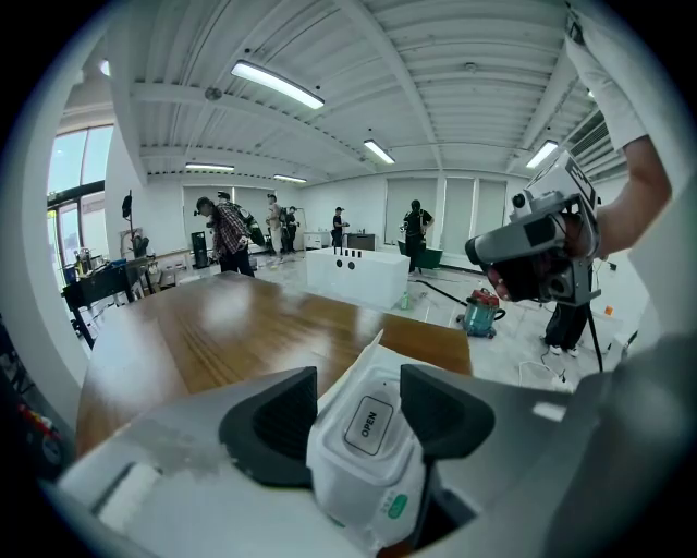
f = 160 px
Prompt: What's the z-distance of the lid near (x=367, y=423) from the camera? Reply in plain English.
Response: Close to 0.10m.

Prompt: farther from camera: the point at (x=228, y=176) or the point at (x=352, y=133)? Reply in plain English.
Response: Probably the point at (x=228, y=176).

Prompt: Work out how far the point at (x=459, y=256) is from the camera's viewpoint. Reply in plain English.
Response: It's about 4.01m away.

